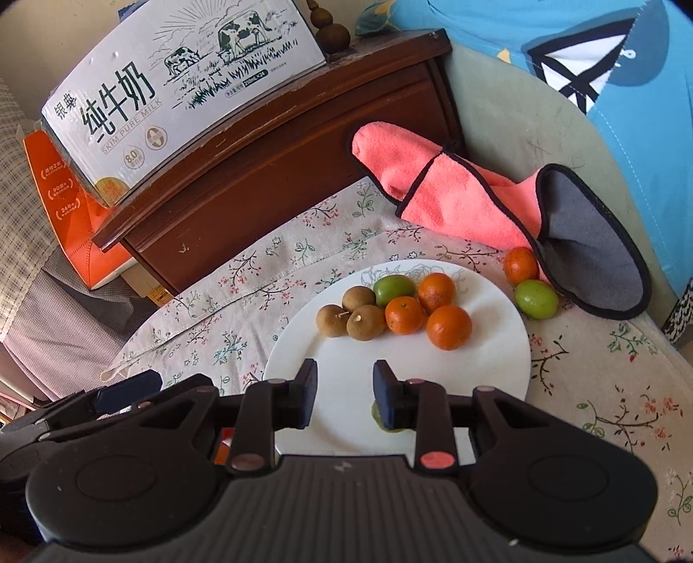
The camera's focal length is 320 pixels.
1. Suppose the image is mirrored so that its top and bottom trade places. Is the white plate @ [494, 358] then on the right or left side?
right
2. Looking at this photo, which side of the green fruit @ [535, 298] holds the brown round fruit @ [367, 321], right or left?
left
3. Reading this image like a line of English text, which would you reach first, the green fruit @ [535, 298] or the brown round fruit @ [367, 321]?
the brown round fruit
